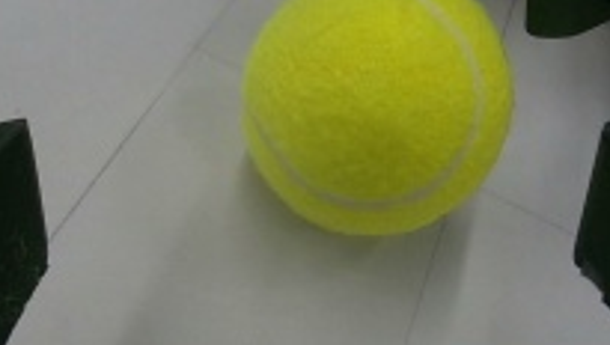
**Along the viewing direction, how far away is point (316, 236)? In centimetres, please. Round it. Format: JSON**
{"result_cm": 18}

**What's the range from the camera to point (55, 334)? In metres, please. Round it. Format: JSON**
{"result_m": 0.14}

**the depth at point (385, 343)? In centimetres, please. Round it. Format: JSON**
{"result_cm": 17}

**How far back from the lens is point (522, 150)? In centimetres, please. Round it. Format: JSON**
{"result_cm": 22}

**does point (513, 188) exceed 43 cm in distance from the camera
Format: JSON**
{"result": false}

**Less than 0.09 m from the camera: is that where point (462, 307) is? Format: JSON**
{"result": false}

